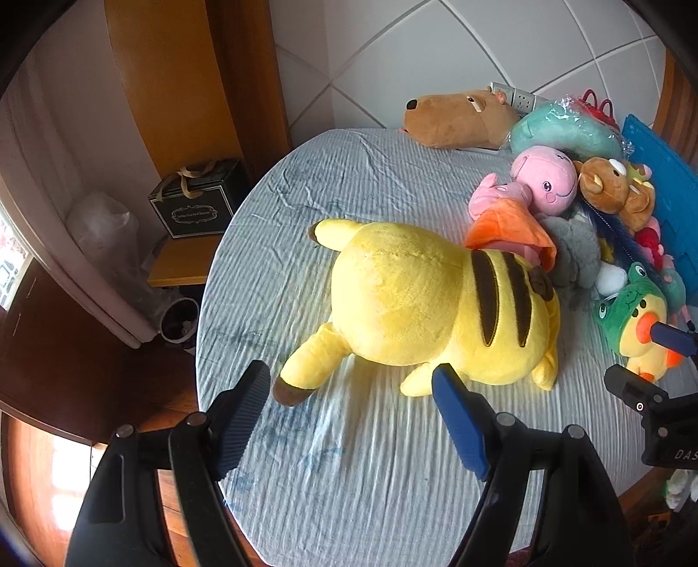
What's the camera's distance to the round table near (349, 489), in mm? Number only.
217
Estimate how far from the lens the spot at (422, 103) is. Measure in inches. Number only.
18.6
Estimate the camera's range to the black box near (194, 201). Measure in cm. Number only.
58.7
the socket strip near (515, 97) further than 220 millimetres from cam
Yes.
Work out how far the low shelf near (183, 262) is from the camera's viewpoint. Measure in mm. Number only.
660
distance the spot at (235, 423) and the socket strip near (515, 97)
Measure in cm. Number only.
98.0
